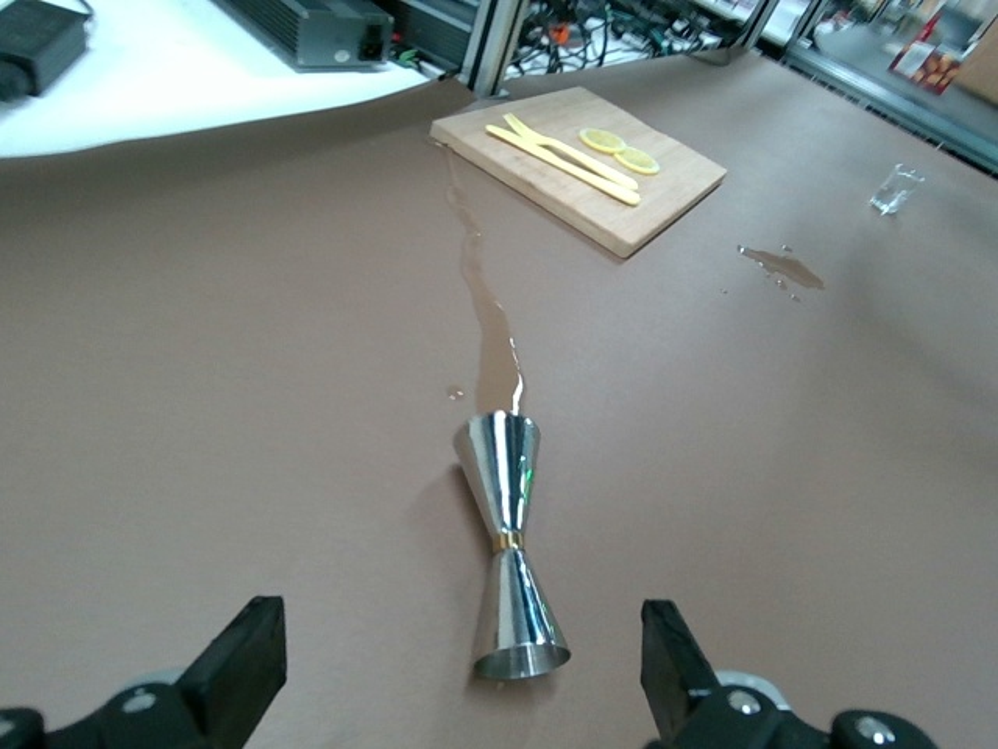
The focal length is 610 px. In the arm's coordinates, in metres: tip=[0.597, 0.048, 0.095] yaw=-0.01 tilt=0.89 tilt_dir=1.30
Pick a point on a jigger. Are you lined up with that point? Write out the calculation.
Jigger: at (521, 640)
Going straight down, the gripper lands at: (400, 719)
Error right in the picture ≈ 0.048 m
Error up in the picture ≈ 0.030 m
Picture right, in the arm's axes = (cos(yaw), sin(yaw)) = (cos(-0.01), sin(-0.01)) = (1.000, -0.010)
Picture up, in the arm's axes = (-sin(yaw), cos(yaw)) = (0.010, 1.000)
Move = error right × picture right + error up × picture up = 0.048 × (1.000, -0.010) + 0.030 × (0.010, 1.000) = (0.048, 0.030) m
New position = tip + move = (0.597, 0.048) + (0.048, 0.030) = (0.645, 0.078) m
Distance to move = √(0.048² + 0.030²) = 0.057 m
Lined up (within 0.02 m)? 0.057 ≥ 0.02, so no
